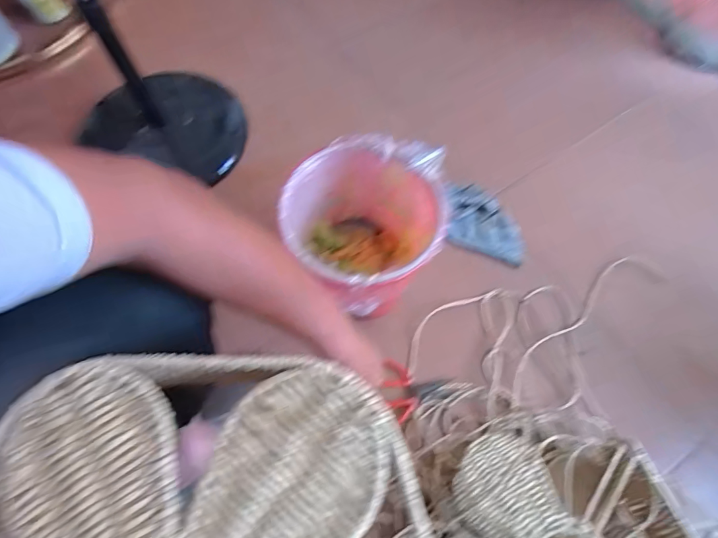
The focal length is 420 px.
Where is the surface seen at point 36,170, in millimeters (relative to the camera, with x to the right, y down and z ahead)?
(-170, -52, 228)

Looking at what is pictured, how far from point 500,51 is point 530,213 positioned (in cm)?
51.8

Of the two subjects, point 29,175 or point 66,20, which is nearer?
point 29,175

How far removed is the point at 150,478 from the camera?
0.28m

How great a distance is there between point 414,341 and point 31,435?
587 mm

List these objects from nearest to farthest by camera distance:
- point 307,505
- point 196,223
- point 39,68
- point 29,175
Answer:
1. point 29,175
2. point 307,505
3. point 196,223
4. point 39,68

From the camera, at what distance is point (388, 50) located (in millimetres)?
1041

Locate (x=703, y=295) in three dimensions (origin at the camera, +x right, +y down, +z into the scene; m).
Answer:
(0.706, 0.055, 0.835)

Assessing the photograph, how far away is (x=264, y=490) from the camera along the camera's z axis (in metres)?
0.27

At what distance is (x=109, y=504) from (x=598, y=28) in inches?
55.07

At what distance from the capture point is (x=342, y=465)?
272 millimetres

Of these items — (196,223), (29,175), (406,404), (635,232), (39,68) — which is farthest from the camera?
(39,68)

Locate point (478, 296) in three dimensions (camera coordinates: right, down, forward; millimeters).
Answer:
(237, 54, 822)

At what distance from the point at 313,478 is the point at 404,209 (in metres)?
0.50

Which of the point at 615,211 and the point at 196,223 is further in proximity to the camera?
the point at 615,211

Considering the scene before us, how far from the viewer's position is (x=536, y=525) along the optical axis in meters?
0.54

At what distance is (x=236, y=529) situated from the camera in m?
0.26

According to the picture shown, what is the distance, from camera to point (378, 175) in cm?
71.7

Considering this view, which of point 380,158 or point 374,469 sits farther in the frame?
point 380,158

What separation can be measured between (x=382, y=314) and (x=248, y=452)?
55.1 cm

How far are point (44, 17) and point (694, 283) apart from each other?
162.5cm

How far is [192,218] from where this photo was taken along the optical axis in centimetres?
31.0

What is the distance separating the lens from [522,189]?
943mm
